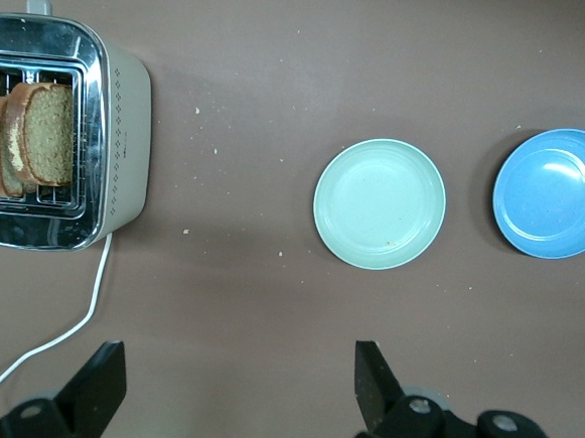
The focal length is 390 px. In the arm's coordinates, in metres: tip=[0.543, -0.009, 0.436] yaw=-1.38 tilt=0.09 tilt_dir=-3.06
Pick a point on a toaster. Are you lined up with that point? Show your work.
Toaster: pixel (8, 48)
Where the gripper would land: (262, 192)
Gap right in the image ≈ -0.251 m
Gap up in the image ≈ 0.179 m
Image right, in the arm's axes = (cos(yaw), sin(yaw)) = (cos(-1.38), sin(-1.38)) = (0.190, -0.982)
Image up, in the arm's axes = (-sin(yaw), cos(yaw)) = (0.982, 0.190)
Move = gap right × image right + gap up × image up = -0.251 × (0.190, -0.982) + 0.179 × (0.982, 0.190) = (0.128, 0.280) m
Goal = tip + move = (0.543, -0.009) + (0.128, 0.280) = (0.671, 0.271) m
Distance to move = √(0.128² + 0.280²) = 0.308 m
Lined up (within 0.02 m)? 0.308 ≥ 0.02, so no
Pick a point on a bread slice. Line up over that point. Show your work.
Bread slice: pixel (39, 107)
Where the gripper would land: (262, 192)
Gap right in the image ≈ -0.213 m
Gap up in the image ≈ 0.120 m
Image right, in the arm's axes = (cos(yaw), sin(yaw)) = (cos(-1.38), sin(-1.38)) = (0.190, -0.982)
Image up, in the arm's axes = (-sin(yaw), cos(yaw)) = (0.982, 0.190)
Move = gap right × image right + gap up × image up = -0.213 × (0.190, -0.982) + 0.120 × (0.982, 0.190) = (0.077, 0.232) m
Goal = tip + move = (0.543, -0.009) + (0.077, 0.232) = (0.620, 0.223) m
Distance to move = √(0.077² + 0.232²) = 0.244 m
Already lined up (within 0.02 m)? 0.244 ≥ 0.02, so no
